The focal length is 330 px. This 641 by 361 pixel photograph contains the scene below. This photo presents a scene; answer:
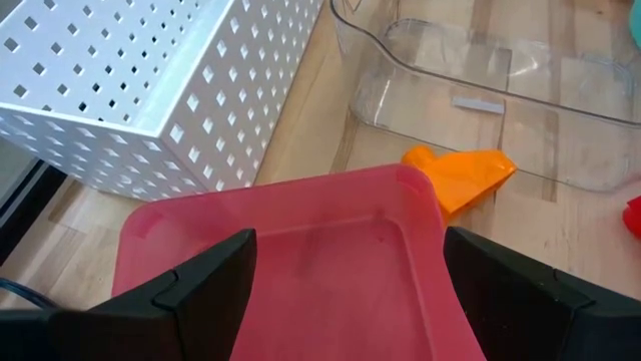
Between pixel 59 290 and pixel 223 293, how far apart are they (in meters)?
0.250

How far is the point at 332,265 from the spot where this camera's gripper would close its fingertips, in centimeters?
13.4

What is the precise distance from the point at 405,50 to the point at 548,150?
161 millimetres

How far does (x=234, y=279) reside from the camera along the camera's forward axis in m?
0.085

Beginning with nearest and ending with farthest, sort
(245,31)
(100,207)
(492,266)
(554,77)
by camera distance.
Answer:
(492,266), (245,31), (100,207), (554,77)

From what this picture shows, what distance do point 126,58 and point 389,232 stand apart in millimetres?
276

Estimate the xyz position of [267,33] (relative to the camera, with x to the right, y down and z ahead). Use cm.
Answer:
(-4.2, -11.3, 24.4)

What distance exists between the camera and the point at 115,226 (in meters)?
0.266

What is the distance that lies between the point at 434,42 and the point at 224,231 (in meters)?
0.272

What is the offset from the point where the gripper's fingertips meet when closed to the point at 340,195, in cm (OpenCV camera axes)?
(0.1, -1.2, 10.6)

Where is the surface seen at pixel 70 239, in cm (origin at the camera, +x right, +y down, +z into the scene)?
(-20.8, 4.5, 26.4)

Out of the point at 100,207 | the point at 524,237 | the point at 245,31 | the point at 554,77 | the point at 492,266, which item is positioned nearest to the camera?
the point at 492,266

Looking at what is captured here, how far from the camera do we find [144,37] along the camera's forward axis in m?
0.307

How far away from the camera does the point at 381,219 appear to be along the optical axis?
24.9cm

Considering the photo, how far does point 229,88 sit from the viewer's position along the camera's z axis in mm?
205

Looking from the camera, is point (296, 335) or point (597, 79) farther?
point (597, 79)

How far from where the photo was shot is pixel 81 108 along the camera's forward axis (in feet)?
0.843

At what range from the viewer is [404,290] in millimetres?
225

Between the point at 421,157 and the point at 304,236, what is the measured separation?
10.5 centimetres

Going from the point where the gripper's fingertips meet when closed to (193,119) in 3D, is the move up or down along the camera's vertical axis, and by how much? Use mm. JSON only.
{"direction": "up", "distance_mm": 54}

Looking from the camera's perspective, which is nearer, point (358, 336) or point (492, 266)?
point (492, 266)

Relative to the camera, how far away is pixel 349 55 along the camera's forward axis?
1.074 feet

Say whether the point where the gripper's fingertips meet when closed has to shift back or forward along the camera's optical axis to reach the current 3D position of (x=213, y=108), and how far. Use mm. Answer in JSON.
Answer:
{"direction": "forward", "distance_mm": 82}

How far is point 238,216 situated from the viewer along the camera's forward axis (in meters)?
0.226

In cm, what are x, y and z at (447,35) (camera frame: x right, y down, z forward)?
(12.7, -15.2, 33.1)

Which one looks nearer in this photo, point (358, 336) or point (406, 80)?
point (358, 336)

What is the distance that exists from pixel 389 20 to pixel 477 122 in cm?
15.2
